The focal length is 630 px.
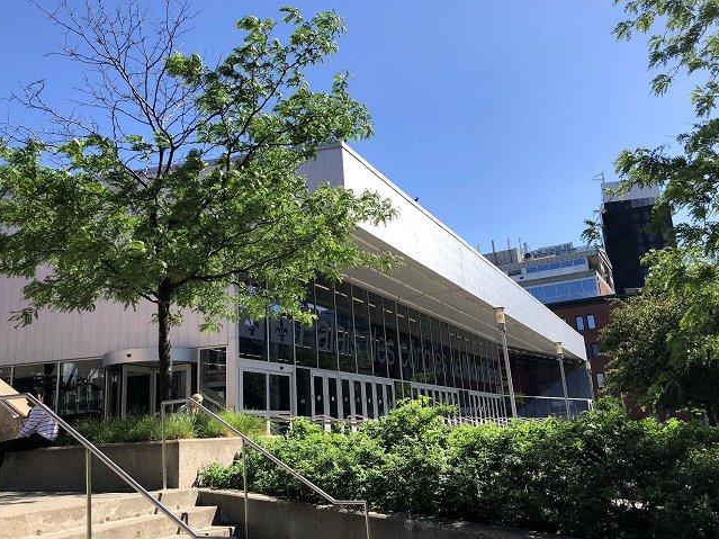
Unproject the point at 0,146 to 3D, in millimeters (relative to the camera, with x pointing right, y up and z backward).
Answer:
(-5397, 1844, -9309)

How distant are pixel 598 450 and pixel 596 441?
0.28 ft

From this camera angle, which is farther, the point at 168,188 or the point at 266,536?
the point at 168,188

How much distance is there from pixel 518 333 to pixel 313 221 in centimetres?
3096

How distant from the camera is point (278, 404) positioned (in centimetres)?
1785

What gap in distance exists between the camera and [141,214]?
31.6 ft

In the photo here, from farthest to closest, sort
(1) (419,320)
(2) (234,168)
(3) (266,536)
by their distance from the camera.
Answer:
1. (1) (419,320)
2. (2) (234,168)
3. (3) (266,536)

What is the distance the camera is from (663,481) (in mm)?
5520

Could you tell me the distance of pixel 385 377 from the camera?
978 inches

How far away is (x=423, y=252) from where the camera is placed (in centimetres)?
2024

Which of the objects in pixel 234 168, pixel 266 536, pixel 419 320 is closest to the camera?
pixel 266 536

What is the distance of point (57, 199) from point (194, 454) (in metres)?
3.96

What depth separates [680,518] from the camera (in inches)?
201

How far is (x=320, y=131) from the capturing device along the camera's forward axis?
9.53 metres

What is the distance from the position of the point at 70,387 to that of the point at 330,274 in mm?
12243

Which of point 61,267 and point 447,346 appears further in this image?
point 447,346

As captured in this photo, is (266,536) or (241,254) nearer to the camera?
(266,536)

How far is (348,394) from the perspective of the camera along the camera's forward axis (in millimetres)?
21735

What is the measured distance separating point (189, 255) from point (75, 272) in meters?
2.51

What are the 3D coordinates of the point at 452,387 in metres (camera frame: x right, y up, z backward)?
(4.76, -6.03, -32.04)

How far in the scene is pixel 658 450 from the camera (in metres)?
5.95

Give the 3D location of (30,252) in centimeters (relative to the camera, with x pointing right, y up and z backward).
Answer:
(-475, 24, -895)

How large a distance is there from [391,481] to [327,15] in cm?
671
